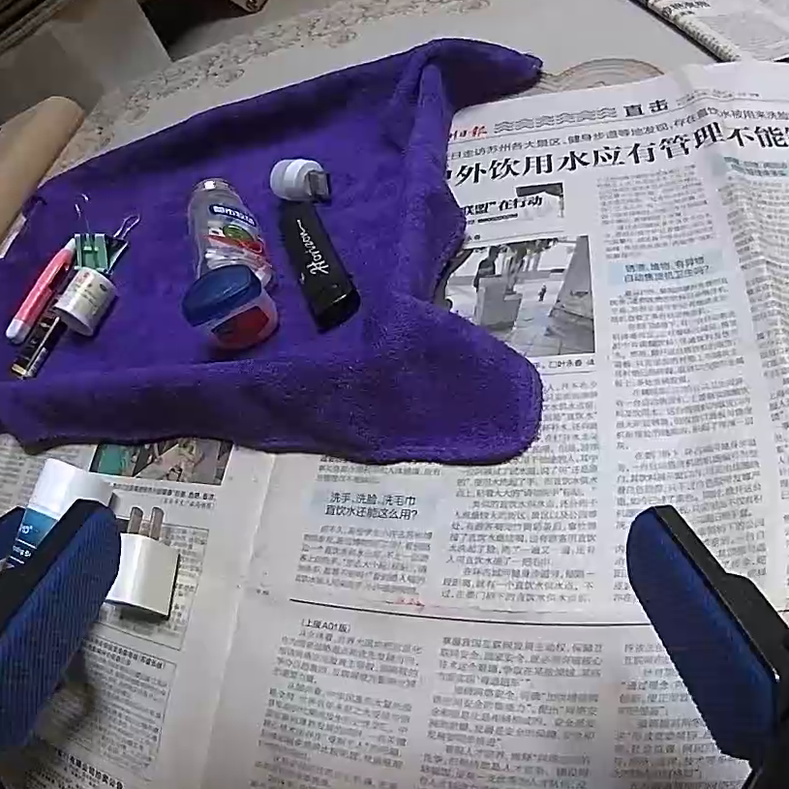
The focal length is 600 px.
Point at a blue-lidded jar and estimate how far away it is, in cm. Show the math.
Location: (225, 303)
Edge pixels: (197, 326), (264, 289)
Span in pixels = sqrt((264 - 197)^2 + (326 - 289)^2) = 77 px
True span ≈ 3.4 cm
Depth = focal length * true span / span in pixels = 600 * 3.4 / 77 = 26.5 cm
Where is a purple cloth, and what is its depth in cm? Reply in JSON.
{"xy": [408, 378], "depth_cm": 20.4}
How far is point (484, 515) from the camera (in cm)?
19.4
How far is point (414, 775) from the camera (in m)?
0.149
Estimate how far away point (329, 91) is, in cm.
33.9
